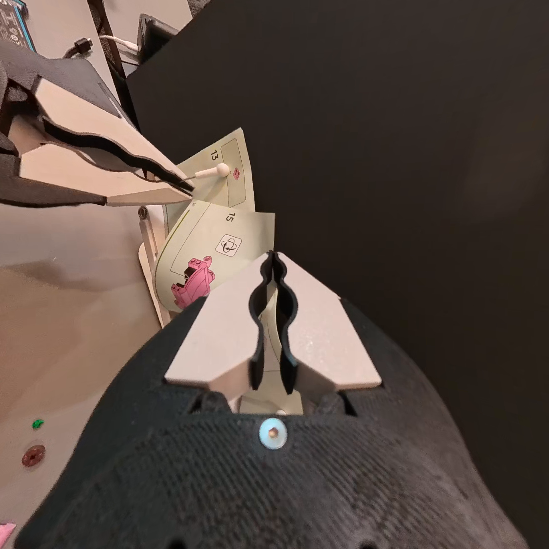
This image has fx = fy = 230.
> Of the spot at [424, 31] and the spot at [244, 20], which lies nearer to the camera?
spot at [424, 31]
> What distance is there between the spot at [302, 250] and the spot at [424, 31]? [inches] Leave out the unit.
5.0
> how much further back is the spot at [22, 516] compared to the spot at [302, 250]
[inches] Leave out the unit.
2.9
